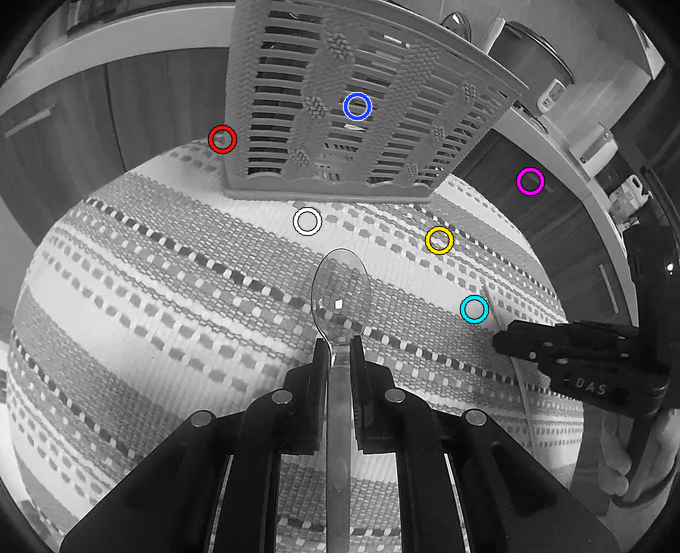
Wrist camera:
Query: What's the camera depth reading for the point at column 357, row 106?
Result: 11.9 cm
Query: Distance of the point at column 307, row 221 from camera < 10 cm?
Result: no
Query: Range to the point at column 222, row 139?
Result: 18.6 cm
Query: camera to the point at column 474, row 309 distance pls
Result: 19.4 cm
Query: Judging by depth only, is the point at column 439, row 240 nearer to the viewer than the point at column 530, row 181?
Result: yes
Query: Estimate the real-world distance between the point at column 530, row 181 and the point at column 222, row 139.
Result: 60.0 cm
